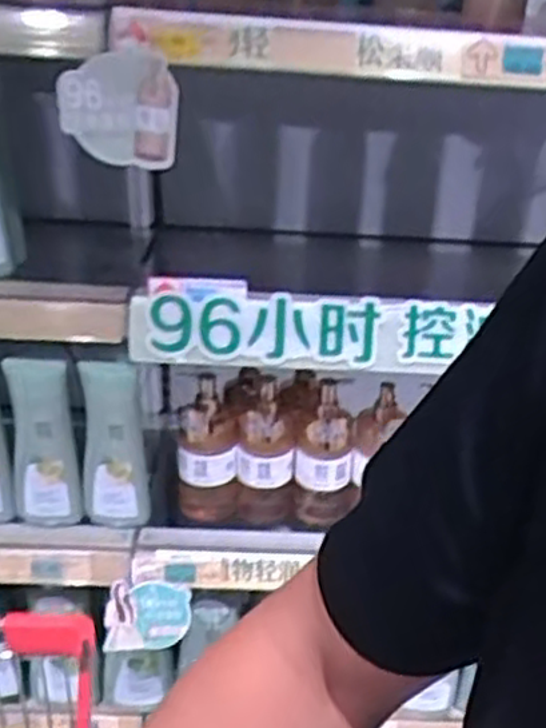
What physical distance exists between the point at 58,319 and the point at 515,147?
679 millimetres

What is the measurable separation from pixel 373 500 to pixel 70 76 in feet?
2.097

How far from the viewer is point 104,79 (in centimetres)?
90.9

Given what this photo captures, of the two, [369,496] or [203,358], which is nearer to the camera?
[369,496]

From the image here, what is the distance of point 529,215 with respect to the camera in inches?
51.08

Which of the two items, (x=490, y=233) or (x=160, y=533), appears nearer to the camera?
(x=160, y=533)

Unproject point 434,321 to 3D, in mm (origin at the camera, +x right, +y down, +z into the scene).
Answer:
(188, -49, 1037)

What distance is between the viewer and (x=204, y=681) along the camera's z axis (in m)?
0.401

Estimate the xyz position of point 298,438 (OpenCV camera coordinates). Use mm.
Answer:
(33, 98, 1150)

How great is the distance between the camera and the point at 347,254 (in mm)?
1302

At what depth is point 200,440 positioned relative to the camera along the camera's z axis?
43.29 inches

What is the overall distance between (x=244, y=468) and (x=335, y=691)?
0.718 m

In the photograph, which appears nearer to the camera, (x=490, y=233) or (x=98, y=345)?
(x=98, y=345)

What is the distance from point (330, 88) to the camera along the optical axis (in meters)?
1.191

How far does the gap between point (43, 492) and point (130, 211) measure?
1.321ft

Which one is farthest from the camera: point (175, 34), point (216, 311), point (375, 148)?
point (375, 148)

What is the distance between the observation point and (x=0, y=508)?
1120 mm

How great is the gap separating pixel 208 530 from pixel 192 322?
276 millimetres

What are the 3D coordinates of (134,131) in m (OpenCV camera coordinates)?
(-0.135, -0.226, 0.914)

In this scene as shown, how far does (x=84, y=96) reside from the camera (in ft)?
2.995

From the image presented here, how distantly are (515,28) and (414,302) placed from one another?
301 mm

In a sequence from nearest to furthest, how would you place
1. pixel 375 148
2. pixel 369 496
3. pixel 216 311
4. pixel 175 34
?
pixel 369 496 → pixel 175 34 → pixel 216 311 → pixel 375 148

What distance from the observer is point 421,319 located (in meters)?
1.037
